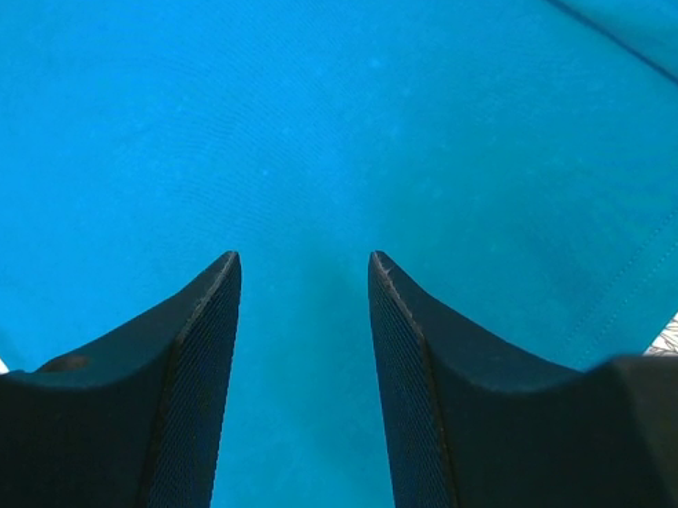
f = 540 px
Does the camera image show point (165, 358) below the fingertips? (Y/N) Y.
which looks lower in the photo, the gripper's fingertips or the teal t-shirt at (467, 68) The gripper's fingertips.
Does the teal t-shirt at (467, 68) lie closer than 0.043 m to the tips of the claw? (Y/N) N.
